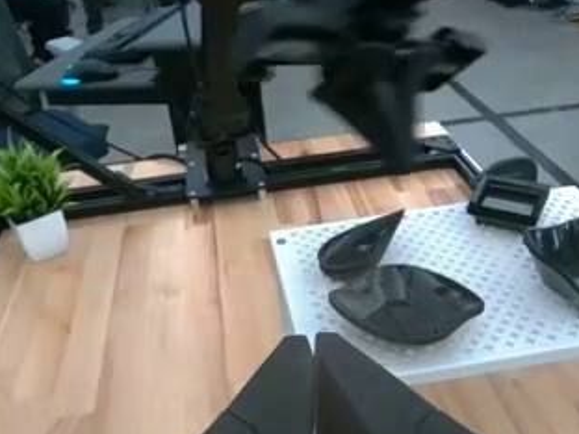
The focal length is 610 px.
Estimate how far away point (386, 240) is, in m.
0.53
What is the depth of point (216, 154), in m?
0.93
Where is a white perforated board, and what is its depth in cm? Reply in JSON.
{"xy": [531, 332], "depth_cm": 44.6}
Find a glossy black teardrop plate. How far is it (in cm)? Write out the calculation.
Pixel: (403, 305)
Opposite edges: (347, 285), (462, 323)
Apparent span = sqrt((462 - 347)^2 + (323 - 285)^2) = 121 px
Actual span: about 8.8 cm
Depth = focal length * actual span / apparent span = 610 * 8.8 / 121 = 44.4 cm
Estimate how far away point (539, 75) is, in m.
3.49
